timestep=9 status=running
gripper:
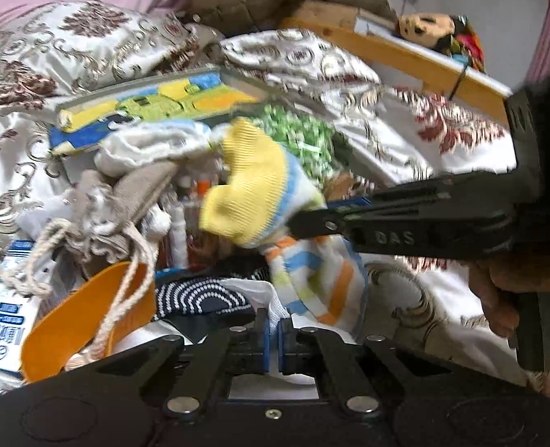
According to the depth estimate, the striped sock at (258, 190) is 17.5 centimetres from the camera.
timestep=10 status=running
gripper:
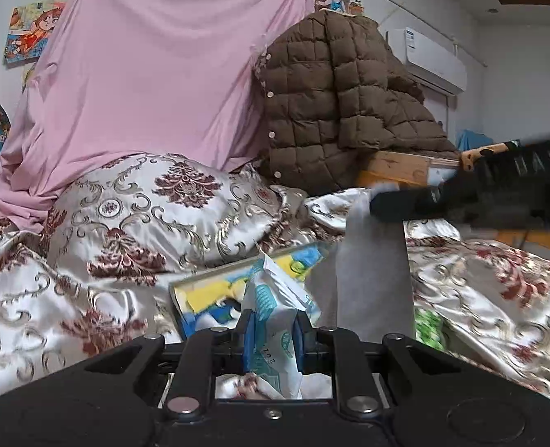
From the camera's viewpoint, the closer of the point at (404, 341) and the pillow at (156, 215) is the point at (404, 341).
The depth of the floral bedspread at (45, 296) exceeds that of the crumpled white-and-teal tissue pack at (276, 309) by 23.4 centimetres.
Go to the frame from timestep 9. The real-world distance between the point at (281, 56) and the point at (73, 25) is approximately 49.9 centimetres.
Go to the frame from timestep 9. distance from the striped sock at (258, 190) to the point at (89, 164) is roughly 24.3 centimetres
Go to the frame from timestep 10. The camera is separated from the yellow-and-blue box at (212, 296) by 54.6 centimetres.
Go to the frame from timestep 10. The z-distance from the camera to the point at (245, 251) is 65.1 centimetres.
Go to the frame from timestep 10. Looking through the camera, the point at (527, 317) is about 37.6 centimetres away.
